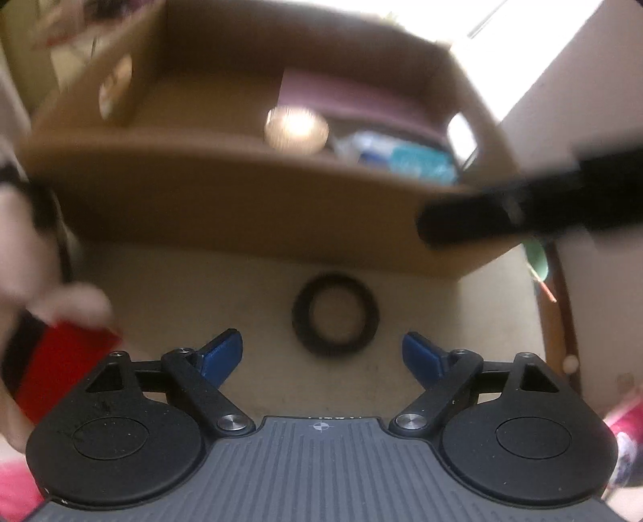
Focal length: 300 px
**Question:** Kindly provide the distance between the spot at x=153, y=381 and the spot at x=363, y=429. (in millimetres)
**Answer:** 67 mm

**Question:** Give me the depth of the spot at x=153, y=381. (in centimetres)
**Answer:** 8.1 cm

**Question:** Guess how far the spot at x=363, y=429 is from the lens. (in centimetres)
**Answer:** 6.3 cm

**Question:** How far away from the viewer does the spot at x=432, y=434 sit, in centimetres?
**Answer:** 6.1 cm

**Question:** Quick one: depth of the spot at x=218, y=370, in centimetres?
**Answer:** 10.5 cm

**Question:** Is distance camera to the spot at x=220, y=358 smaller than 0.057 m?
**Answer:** no

